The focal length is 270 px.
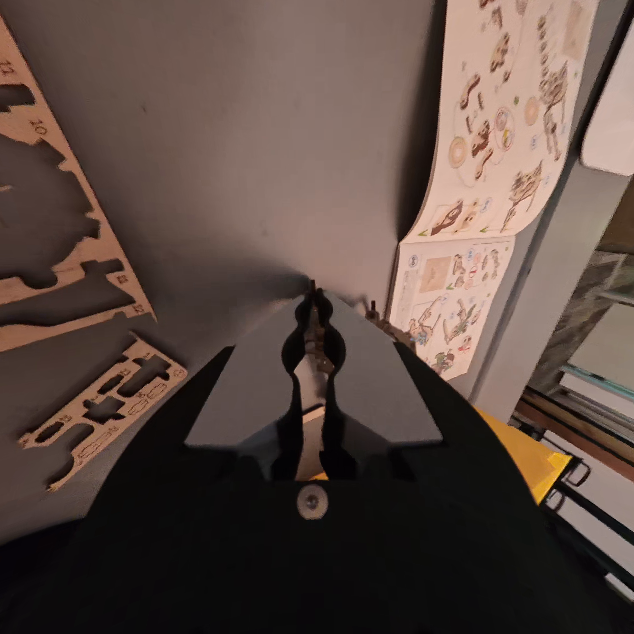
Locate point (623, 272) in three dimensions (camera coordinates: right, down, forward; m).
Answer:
(3.227, -0.467, 2.796)

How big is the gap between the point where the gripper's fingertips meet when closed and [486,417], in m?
0.30

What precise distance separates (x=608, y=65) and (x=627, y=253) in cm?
248.5

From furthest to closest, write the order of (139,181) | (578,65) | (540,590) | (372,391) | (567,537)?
(567,537) → (578,65) → (139,181) → (372,391) → (540,590)

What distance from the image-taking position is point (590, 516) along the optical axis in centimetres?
268.3

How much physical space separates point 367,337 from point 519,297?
28.9 centimetres

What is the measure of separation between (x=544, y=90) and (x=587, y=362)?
4318mm

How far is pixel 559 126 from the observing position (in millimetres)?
188

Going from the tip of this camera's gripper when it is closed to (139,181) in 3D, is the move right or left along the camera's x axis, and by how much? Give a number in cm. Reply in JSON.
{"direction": "left", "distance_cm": 6.6}

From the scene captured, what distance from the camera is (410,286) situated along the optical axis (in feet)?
0.65

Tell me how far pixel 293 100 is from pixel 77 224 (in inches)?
3.90

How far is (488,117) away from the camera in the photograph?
15.4cm

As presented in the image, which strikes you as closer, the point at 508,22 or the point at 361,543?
the point at 361,543

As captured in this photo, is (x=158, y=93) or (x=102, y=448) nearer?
(x=158, y=93)

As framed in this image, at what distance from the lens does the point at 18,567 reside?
126 mm

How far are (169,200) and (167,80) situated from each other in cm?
3.9

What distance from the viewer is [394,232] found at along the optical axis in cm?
17.3

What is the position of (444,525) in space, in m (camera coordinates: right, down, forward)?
(0.023, 0.037, 0.047)

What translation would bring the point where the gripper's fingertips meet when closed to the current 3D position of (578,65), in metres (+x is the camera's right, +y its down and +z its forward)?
(0.179, -0.157, 0.027)

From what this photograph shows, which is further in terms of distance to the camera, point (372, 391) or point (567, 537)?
point (567, 537)

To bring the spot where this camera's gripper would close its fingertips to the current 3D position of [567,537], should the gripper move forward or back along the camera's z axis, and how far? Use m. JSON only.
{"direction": "forward", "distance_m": 1.436}

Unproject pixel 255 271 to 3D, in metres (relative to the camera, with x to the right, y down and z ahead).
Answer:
(-0.032, -0.023, 0.137)

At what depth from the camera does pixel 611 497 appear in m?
2.28

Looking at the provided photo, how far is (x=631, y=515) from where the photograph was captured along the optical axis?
2.24 m

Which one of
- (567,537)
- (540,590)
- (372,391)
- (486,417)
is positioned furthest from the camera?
(567,537)

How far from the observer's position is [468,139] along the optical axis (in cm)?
15.2

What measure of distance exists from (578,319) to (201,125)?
12.735 ft
